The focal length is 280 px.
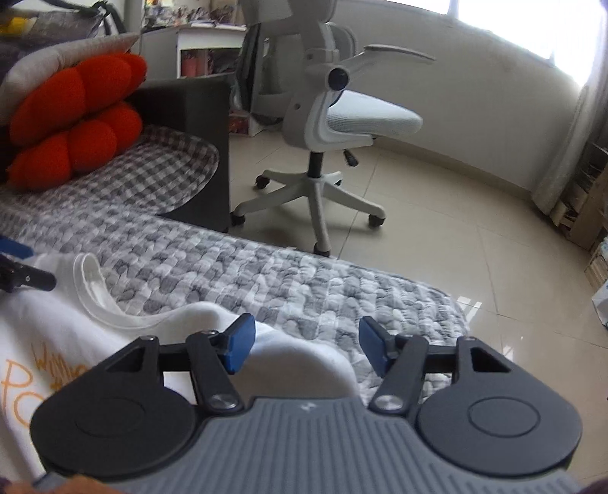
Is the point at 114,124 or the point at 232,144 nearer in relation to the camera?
the point at 114,124

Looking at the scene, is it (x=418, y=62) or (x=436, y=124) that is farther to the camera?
(x=436, y=124)

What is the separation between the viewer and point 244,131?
1817 mm

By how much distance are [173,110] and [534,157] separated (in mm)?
2215

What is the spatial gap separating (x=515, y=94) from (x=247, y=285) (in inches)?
84.30

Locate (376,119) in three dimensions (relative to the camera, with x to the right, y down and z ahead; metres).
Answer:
(0.190, -0.357, 0.685)

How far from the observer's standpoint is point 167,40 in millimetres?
836

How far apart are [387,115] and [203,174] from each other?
0.519 metres

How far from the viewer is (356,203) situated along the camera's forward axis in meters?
1.049

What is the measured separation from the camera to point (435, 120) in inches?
66.12

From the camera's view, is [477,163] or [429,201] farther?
[477,163]

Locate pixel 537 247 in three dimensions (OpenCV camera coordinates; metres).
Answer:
(1.298, -0.026, 1.190)

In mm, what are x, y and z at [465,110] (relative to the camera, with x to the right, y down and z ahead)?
(1104, -978, 1541)

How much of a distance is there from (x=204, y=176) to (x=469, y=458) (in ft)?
2.052

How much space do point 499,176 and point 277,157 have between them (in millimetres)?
1607

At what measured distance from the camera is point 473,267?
98.8 cm

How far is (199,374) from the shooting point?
6.8cm

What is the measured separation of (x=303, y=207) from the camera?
1.143 metres

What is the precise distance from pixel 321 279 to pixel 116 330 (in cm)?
19.7

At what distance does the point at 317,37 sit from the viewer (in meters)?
0.491

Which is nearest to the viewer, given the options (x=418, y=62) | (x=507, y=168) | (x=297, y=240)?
(x=418, y=62)

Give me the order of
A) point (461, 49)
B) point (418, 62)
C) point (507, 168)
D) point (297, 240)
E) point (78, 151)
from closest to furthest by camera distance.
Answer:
point (78, 151)
point (418, 62)
point (297, 240)
point (461, 49)
point (507, 168)

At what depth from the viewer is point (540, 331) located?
750 mm
